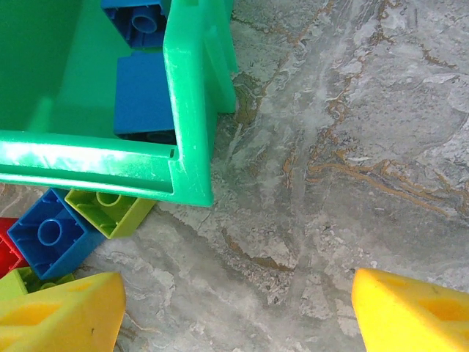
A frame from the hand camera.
Would the centre of the photo get closer to the green bin at x=62, y=48 if the green bin at x=62, y=48 were nudged slightly leftward? no
With pixel x growing to the right, is the gripper's x-coordinate smaller or larger than the blue brick at x=54, y=238's in the camera image? larger
